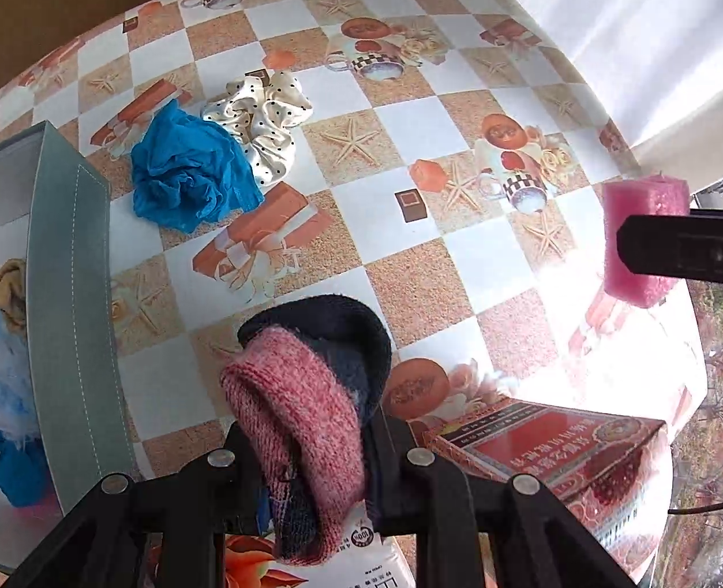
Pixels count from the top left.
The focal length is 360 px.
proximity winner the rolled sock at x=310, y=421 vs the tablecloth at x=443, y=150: the rolled sock
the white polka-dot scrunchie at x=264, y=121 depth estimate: 223 mm
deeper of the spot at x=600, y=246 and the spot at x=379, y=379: the spot at x=600, y=246
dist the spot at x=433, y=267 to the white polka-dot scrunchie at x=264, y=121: 161 mm
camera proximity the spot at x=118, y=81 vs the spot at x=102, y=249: the spot at x=102, y=249
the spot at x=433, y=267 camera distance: 258 mm
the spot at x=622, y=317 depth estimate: 281 mm
